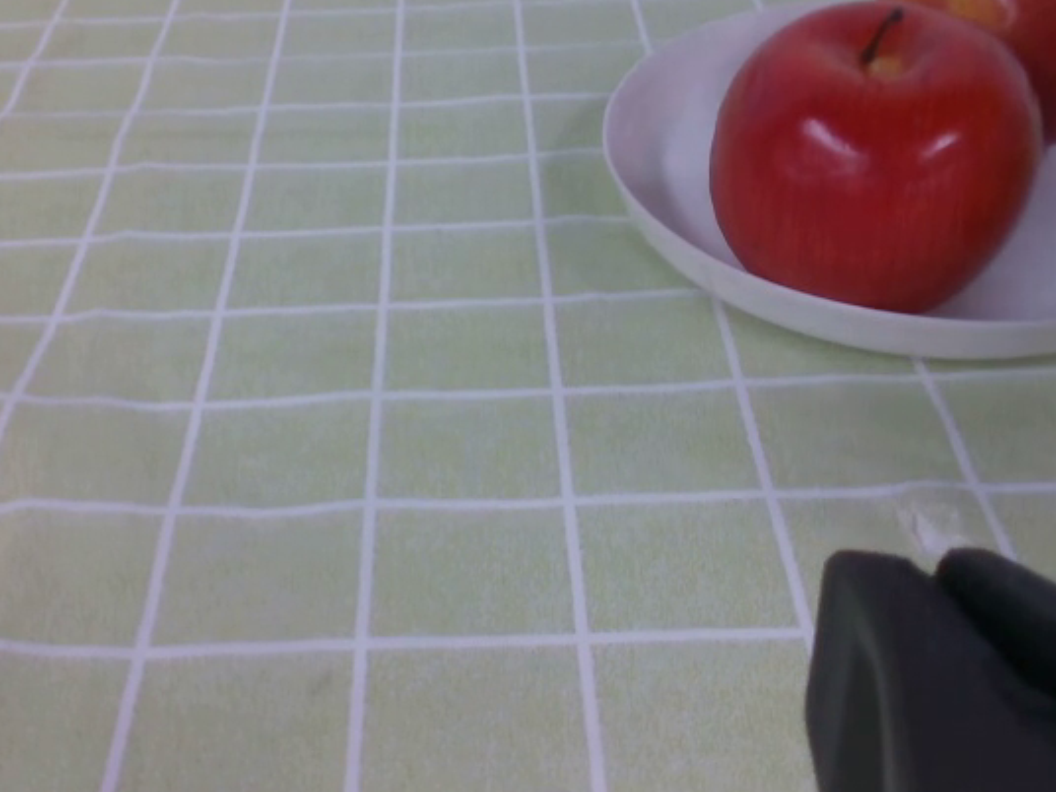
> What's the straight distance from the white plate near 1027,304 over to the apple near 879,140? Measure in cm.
Close to 8.1 centimeters.
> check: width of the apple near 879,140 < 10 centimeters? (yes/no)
yes
